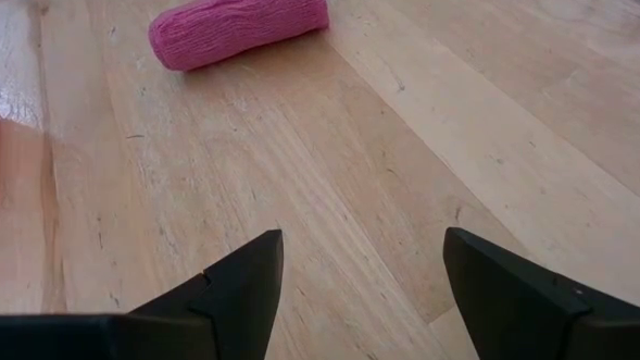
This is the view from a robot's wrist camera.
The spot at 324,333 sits 0.13 meters from the camera.
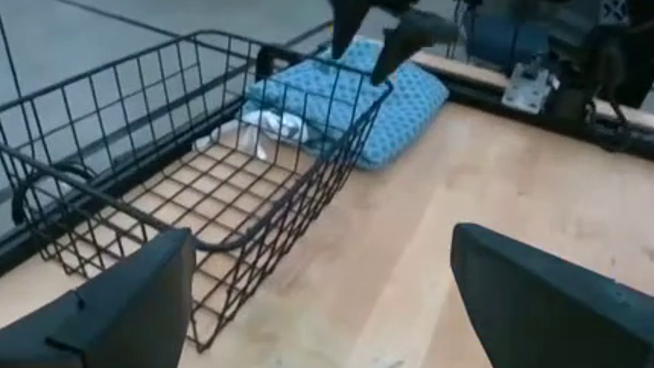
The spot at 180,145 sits 0.53 meters from the camera.
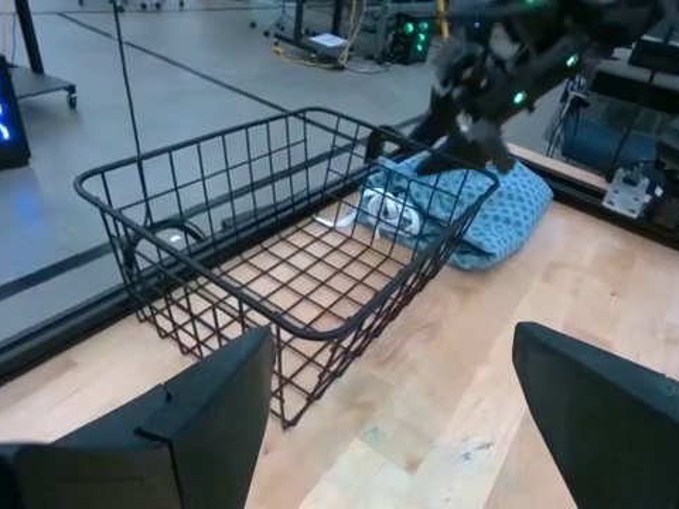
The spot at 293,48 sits 4.61 meters from the camera.
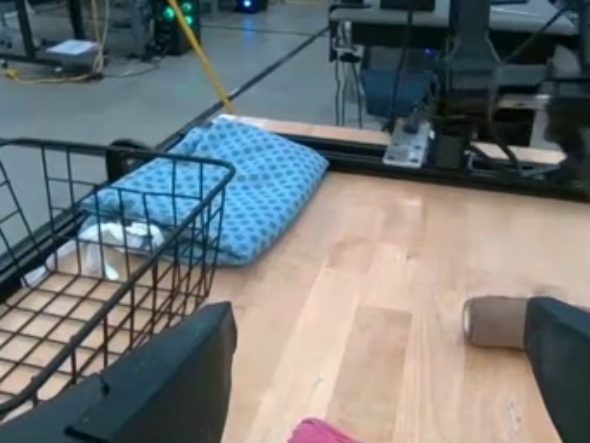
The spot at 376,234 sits 0.62 meters from the camera.
